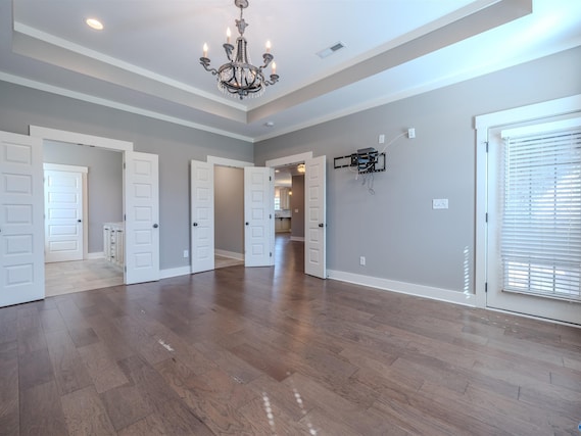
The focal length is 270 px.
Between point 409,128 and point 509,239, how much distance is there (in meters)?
1.84

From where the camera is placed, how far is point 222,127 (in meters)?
5.27

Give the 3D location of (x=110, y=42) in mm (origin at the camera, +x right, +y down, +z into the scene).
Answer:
(-2089, -2043, 3114)

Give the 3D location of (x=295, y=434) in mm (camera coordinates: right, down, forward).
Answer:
(27, 1122, 1379)

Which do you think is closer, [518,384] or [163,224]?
[518,384]

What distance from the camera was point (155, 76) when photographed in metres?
3.86

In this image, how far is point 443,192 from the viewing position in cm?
343

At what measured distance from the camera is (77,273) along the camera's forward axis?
16.8ft

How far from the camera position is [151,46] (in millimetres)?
3188

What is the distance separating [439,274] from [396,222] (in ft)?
2.89

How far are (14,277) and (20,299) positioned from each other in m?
0.30

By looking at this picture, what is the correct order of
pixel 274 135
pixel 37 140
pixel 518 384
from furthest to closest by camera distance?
pixel 274 135
pixel 37 140
pixel 518 384

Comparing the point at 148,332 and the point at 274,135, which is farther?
the point at 274,135

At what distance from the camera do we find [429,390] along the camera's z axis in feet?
5.62

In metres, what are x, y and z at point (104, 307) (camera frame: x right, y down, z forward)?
(-2.24, 1.08, 3.23)

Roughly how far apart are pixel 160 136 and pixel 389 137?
3.85m

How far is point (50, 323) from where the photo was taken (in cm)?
278

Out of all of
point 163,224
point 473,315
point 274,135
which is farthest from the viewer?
point 274,135

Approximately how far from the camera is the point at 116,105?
4.21m

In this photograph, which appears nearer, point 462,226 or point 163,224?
point 462,226

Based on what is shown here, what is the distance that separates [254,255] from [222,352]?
11.6 feet

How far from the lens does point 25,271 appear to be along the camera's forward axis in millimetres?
3412

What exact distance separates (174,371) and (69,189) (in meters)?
6.51
